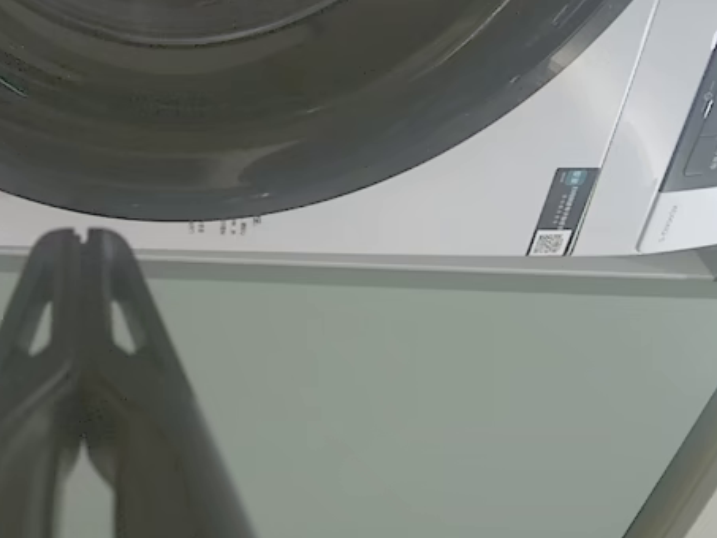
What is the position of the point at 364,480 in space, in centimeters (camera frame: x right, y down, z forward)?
(0.2, 18.6, 73.6)

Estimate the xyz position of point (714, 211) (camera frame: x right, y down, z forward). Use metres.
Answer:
(0.218, -0.039, 0.582)

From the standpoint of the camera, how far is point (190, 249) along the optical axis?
52.7cm

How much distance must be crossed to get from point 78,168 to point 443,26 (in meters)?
0.212

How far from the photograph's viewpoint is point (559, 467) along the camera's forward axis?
0.743m

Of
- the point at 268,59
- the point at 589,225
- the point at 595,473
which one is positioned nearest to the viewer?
the point at 268,59

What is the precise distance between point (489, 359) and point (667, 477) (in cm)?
23.2

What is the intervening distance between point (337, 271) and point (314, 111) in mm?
167

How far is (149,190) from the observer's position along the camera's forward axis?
44.6 centimetres

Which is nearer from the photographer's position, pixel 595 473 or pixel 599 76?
pixel 599 76

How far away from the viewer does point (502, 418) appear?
2.276 ft

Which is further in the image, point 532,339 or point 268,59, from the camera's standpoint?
point 532,339

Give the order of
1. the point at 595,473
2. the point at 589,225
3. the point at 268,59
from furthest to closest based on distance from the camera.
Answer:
1. the point at 595,473
2. the point at 589,225
3. the point at 268,59

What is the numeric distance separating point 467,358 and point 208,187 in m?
0.277

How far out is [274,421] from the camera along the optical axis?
67.5 cm

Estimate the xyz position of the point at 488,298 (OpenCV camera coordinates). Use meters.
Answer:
(0.086, 0.019, 0.607)

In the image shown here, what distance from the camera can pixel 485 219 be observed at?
0.544 m

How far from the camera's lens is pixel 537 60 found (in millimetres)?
435

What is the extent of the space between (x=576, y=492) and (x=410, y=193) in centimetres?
37.3

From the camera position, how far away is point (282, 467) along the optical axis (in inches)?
28.20

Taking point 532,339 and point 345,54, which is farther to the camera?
point 532,339

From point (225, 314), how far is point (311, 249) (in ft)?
0.308

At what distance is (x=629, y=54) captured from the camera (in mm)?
488
